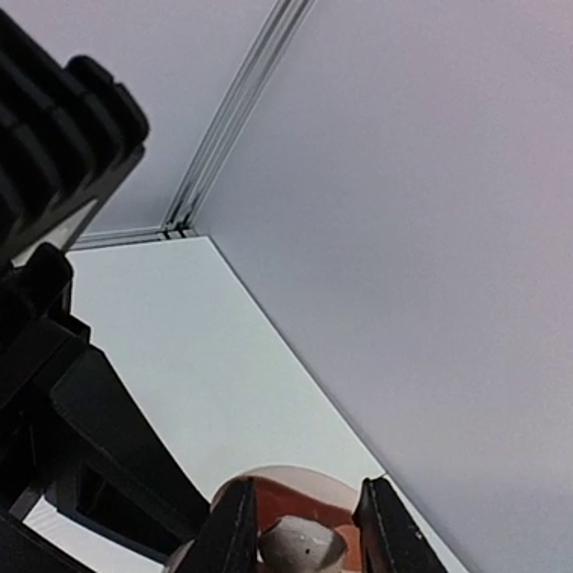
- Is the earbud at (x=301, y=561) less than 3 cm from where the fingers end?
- Yes
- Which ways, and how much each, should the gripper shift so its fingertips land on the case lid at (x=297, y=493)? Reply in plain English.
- Move 0.2 cm to the left, 0.2 cm up and 0.1 cm forward.
